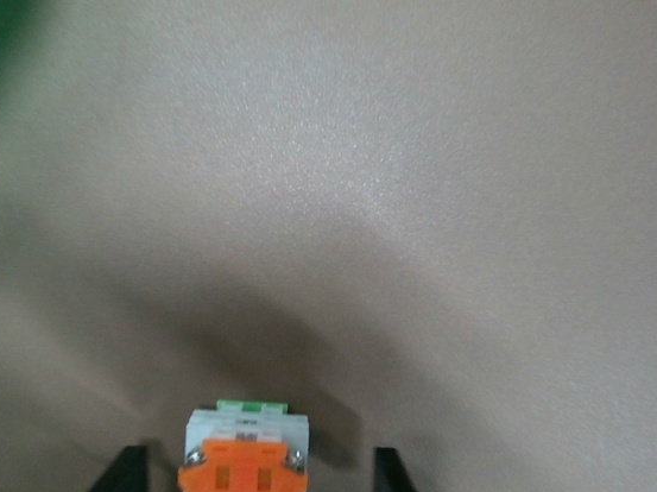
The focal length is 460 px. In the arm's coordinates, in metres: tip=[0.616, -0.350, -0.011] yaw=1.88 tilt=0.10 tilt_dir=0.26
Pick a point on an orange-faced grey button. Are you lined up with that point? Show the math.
Orange-faced grey button: at (242, 483)
Going straight down, the gripper lands at: (261, 464)
Error right in the image ≈ -0.004 m
Error up in the image ≈ 0.008 m (measured parallel to the ground, though from here the point appears below the landing spot)
Image right, in the arm's axes = (cos(yaw), sin(yaw)) = (cos(1.88), sin(1.88)) = (-0.304, 0.953)
Image up, in the arm's axes = (-sin(yaw), cos(yaw)) = (-0.953, -0.304)
Move = error right × image right + error up × image up = -0.004 × (-0.304, 0.953) + 0.008 × (-0.953, -0.304) = (-0.006, -0.006) m
New position = tip + move = (0.616, -0.350) + (-0.006, -0.006) = (0.610, -0.356) m
Distance to move = √((-0.006)² + (-0.006)²) = 0.008 m
Lined up (within 0.02 m)? 0.008 < 0.02, so yes
